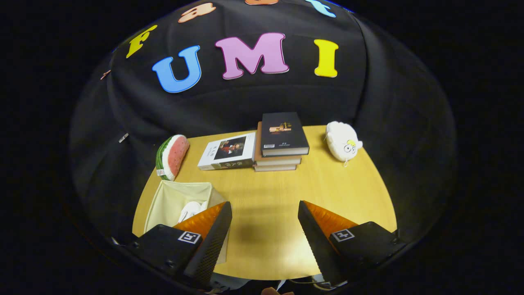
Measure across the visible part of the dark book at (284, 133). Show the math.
Actual span ~ 17.5 cm
Edges: (260, 135), (304, 133)
Apparent span = sqrt((304 - 260)**2 + (135 - 133)**2) = 44 px
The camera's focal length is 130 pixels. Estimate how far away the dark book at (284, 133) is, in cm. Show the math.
Distance = focal length * actual span / apparent span = 130 * 17.5 / 44 = 51.7 cm
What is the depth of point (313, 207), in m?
0.123
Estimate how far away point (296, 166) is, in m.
0.509
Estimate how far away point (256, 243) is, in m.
0.315
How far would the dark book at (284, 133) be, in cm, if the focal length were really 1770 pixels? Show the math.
Distance = focal length * actual span / apparent span = 1770 * 17.5 / 44 = 704.0 cm
